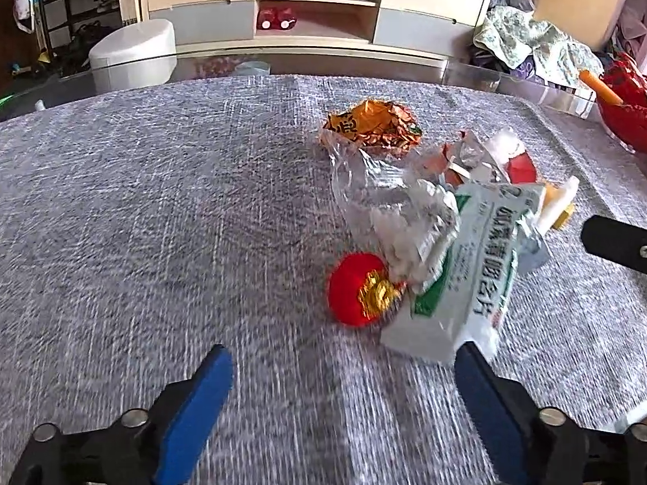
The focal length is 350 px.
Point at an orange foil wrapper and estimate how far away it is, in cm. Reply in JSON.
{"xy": [371, 126], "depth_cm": 23.1}
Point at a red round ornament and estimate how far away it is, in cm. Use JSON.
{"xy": [354, 289], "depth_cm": 16.5}
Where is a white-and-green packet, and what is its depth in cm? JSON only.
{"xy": [464, 272], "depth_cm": 17.3}
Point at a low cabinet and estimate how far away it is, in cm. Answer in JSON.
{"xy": [312, 8], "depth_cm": 130.9}
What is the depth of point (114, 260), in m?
0.19
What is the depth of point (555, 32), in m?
1.20
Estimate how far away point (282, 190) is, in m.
0.24
